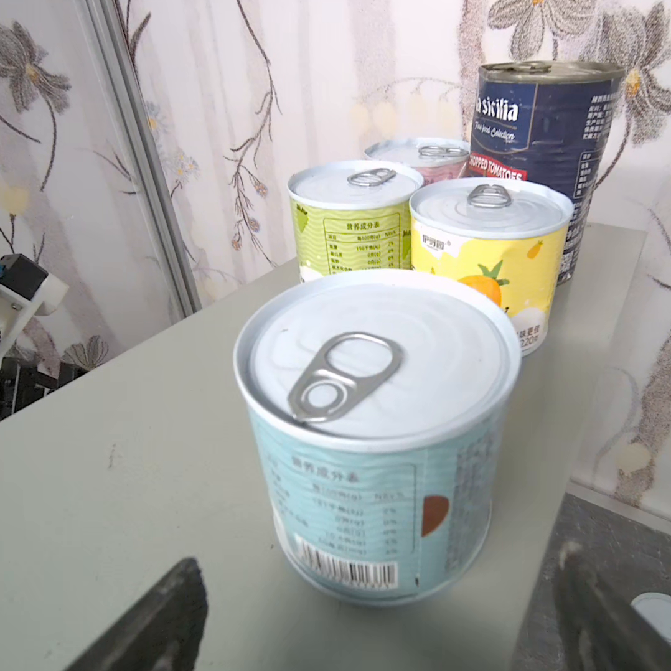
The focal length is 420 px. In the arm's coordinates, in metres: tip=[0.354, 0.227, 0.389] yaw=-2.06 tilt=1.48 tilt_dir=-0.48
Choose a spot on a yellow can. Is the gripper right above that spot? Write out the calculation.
Yellow can: pixel (488, 225)
Where the gripper would land: (378, 650)
Error right in the picture ≈ 0.052 m
Error up in the picture ≈ 0.128 m
Picture right, in the arm's axes = (cos(yaw), sin(yaw)) = (cos(-2.06), sin(-2.06)) = (-0.470, -0.883)
Picture up, in the arm's axes = (-sin(yaw), cos(yaw)) = (0.883, -0.470)
Move = error right × picture right + error up × picture up = 0.052 × (-0.470, -0.883) + 0.128 × (0.883, -0.470) = (0.089, -0.106) m
New position = tip + move = (0.354, 0.227) + (0.089, -0.106) = (0.443, 0.121) m
Length of the move = √(0.089² + (-0.106)²) = 0.138 m
Lined up (within 0.02 m)? 0.138 ≥ 0.02, so no
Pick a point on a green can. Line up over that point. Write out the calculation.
Green can: pixel (351, 218)
Where the gripper would land: (378, 650)
Error right in the picture ≈ -0.010 m
Error up in the picture ≈ 0.152 m
Picture right, in the arm's axes = (cos(yaw), sin(yaw)) = (cos(-2.06), sin(-2.06)) = (-0.470, -0.883)
Picture up, in the arm's axes = (-sin(yaw), cos(yaw)) = (0.883, -0.470)
Move = error right × picture right + error up × picture up = -0.010 × (-0.470, -0.883) + 0.152 × (0.883, -0.470) = (0.139, -0.063) m
New position = tip + move = (0.354, 0.227) + (0.139, -0.063) = (0.493, 0.164) m
Length of the move = √(0.139² + (-0.063)²) = 0.153 m
Lined up already (within 0.02 m)? 0.153 ≥ 0.02, so no
